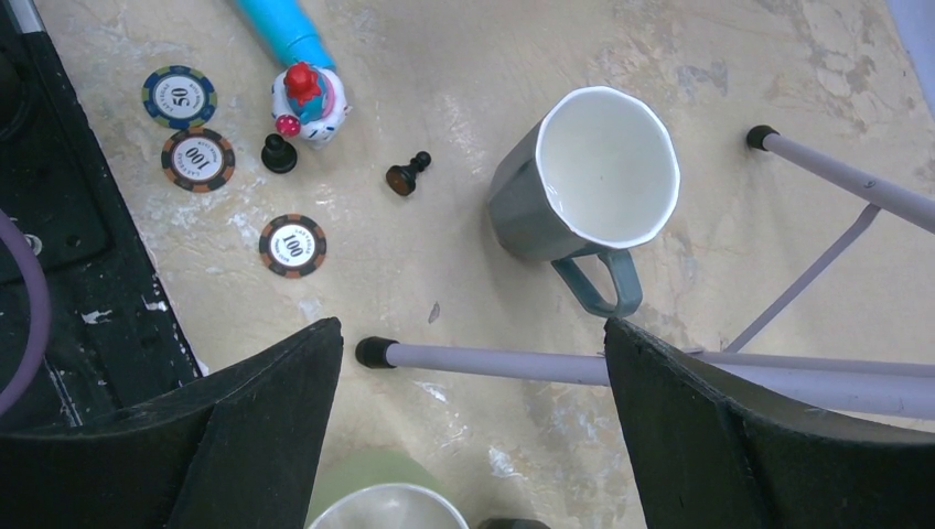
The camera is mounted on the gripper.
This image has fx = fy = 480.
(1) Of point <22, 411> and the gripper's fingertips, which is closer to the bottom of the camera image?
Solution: Point <22, 411>.
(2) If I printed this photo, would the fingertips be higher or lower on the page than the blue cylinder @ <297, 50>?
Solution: Lower.
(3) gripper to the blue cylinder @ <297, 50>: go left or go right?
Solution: Left.
